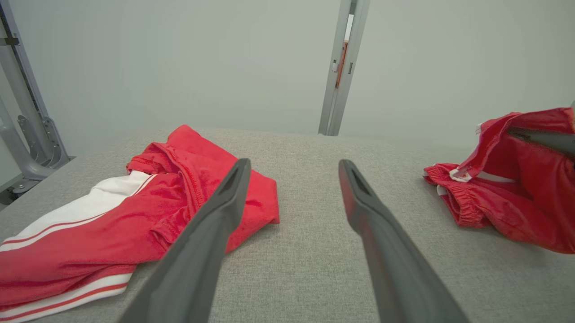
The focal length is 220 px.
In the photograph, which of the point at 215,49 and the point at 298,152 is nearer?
the point at 298,152

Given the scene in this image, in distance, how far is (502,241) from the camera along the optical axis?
0.263 metres

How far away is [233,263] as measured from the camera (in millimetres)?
211

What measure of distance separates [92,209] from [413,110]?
2.960 feet

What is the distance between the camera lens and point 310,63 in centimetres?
70.7

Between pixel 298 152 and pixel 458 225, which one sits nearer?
pixel 458 225

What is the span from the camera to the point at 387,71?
0.722 m

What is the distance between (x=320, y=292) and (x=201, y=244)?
176 mm

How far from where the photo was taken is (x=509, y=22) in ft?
2.159

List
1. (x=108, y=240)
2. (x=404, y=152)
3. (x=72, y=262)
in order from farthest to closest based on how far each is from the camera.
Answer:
(x=404, y=152) → (x=108, y=240) → (x=72, y=262)

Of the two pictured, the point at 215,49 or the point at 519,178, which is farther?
the point at 215,49

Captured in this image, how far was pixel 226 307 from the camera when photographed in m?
0.180

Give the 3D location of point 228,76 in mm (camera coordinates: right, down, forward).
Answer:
(-191, -253, 718)

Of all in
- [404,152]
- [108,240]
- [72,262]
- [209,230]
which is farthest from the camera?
[404,152]

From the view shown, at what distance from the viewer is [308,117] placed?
797 mm

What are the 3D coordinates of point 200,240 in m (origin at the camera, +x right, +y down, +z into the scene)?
(-0.026, 0.026, 0.064)

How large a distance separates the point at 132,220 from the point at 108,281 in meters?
0.053

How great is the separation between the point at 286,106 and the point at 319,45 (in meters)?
0.221

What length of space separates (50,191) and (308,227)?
0.349 m

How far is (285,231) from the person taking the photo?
0.247 metres

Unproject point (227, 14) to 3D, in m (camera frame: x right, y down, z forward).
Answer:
(-0.172, -0.406, 0.633)

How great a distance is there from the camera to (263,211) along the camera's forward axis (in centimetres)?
23.4

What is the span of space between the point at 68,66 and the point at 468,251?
1.089 meters
